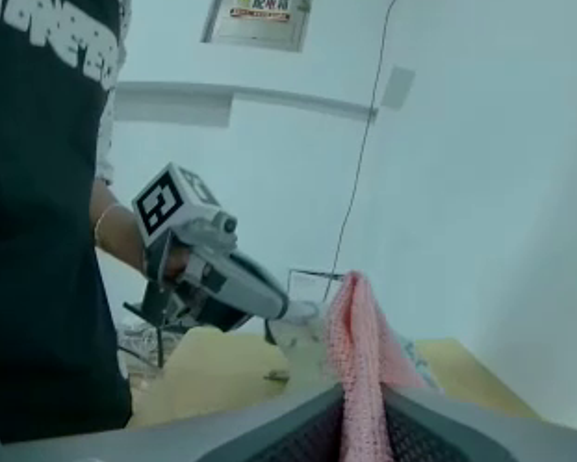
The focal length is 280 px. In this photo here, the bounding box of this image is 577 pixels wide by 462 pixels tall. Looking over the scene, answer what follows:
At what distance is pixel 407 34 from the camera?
1.093 m

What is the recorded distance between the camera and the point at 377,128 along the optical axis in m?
1.230

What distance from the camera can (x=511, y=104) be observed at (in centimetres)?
45.0

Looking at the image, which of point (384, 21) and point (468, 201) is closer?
point (468, 201)

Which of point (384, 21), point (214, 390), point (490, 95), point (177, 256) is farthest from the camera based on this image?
point (384, 21)

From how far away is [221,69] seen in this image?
1.257m

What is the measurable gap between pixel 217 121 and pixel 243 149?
22.0cm

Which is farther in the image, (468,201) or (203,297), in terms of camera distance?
(468,201)

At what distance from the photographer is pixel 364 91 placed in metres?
1.224

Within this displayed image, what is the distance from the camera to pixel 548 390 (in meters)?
0.286

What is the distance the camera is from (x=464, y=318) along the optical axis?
55.7 cm

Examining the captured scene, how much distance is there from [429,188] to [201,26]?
1.322m

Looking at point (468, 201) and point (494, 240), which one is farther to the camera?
point (468, 201)

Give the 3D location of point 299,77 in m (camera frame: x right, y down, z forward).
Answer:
(0.027, -0.717, 1.243)

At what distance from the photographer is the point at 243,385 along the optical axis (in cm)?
46.3

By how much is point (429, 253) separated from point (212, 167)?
42.19 inches

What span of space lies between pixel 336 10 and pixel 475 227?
4.314ft

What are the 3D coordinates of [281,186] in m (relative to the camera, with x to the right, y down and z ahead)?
(-0.037, -0.207, 1.323)

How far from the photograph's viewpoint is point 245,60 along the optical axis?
125.4 cm

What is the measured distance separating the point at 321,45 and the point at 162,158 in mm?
945

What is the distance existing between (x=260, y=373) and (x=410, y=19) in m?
1.512

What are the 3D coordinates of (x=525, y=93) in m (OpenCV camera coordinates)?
(0.456, -0.293, 0.405)

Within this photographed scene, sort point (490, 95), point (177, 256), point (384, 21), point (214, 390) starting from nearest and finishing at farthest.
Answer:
point (177, 256) < point (214, 390) < point (490, 95) < point (384, 21)
